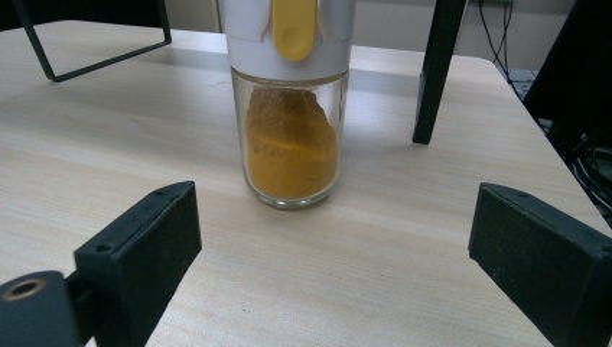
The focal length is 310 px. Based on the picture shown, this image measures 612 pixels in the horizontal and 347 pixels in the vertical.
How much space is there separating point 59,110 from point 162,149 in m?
0.123

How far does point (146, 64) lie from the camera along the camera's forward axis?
14.45 inches

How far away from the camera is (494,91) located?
32.7 centimetres

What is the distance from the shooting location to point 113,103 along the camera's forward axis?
280 millimetres

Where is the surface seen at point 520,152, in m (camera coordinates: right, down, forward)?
(0.159, -0.015, 0.231)

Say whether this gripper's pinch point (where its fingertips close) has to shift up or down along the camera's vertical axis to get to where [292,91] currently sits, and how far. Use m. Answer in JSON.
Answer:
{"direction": "up", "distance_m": 0.042}

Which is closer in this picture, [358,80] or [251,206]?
[251,206]

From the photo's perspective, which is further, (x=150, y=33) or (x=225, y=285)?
(x=150, y=33)

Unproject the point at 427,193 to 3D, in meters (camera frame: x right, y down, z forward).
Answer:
(0.074, 0.012, 0.189)

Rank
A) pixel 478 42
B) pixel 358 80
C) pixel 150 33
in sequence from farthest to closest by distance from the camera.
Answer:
pixel 478 42, pixel 150 33, pixel 358 80

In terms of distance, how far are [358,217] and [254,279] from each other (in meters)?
0.065

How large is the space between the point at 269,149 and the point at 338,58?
5.3 cm

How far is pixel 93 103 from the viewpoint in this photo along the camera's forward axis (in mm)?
279

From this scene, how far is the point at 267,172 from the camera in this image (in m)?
0.161

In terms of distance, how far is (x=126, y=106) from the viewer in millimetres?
275

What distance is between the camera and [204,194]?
182 mm

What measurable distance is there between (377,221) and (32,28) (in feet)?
1.166

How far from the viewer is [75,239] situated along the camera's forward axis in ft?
0.501

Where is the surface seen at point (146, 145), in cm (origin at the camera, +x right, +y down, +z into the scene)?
(-11.4, -2.0, 22.4)

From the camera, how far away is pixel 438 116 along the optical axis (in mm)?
274

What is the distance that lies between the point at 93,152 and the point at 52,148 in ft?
0.101

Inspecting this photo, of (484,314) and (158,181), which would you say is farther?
(158,181)

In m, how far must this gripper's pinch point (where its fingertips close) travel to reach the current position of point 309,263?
0.049

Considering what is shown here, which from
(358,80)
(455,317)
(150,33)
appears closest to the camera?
(455,317)

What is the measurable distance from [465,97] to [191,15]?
1666mm

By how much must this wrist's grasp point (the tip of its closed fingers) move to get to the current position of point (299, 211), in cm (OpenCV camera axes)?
(-1.2, 1.5, 6.1)

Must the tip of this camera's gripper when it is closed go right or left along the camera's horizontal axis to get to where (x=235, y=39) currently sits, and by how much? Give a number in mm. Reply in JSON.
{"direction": "left", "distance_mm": 37}
